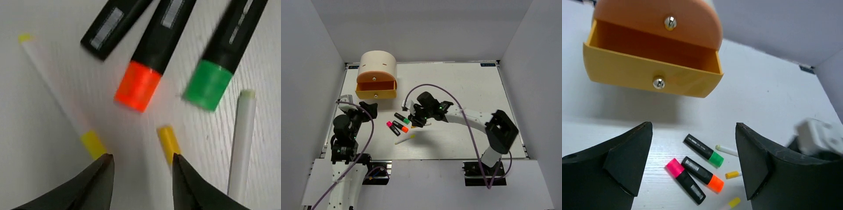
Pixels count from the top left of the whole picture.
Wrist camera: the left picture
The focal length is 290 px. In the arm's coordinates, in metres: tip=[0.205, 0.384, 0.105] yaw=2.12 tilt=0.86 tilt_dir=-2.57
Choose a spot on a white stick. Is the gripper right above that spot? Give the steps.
White stick: at (242, 141)
Spot straight below the gripper: (149, 145)
Error right in the picture ≈ 0.074 m
Error up in the picture ≈ 0.005 m
Picture right, in the arm's axes = (cos(yaw), sin(yaw)) = (cos(2.12), sin(2.12)) = (-0.522, 0.853)
Picture up, in the arm's axes = (-sin(yaw), cos(yaw)) = (-0.853, -0.522)
Move = error right · picture right + error up · picture up = 0.074 · (-0.522, 0.853) + 0.005 · (-0.853, -0.522) = (-0.043, 0.061) m
Goal = tip + move = (0.205, 0.384) + (-0.043, 0.061) = (0.162, 0.445) m
Length of the move = √((-0.043)² + 0.061²) = 0.075 m
Lined up (within 0.02 m)? 0.075 ≥ 0.02, so no
